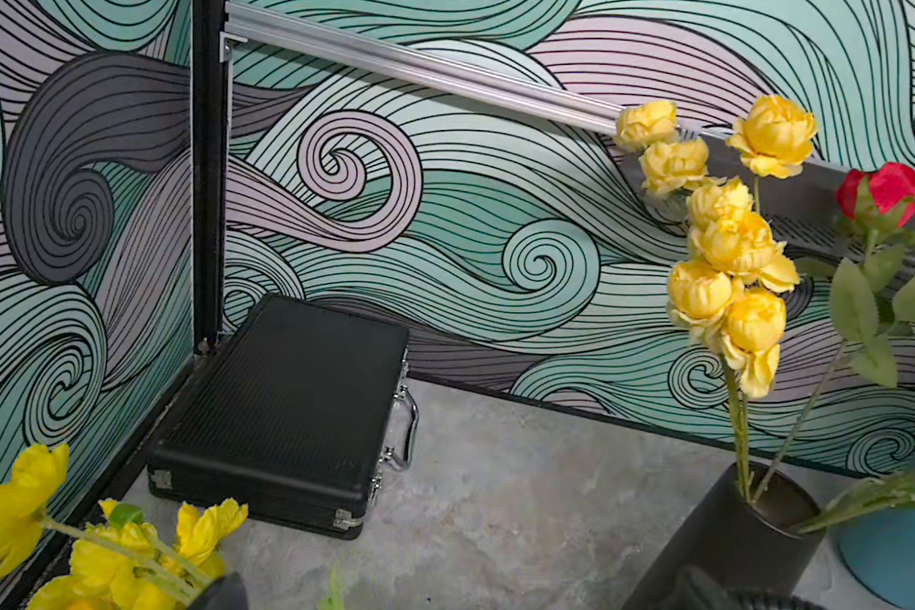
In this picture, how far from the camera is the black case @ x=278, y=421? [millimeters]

Maybe 553 mm.

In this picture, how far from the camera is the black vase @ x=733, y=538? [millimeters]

Maybe 399 mm.

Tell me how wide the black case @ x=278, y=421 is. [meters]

Looks like 0.211 m.

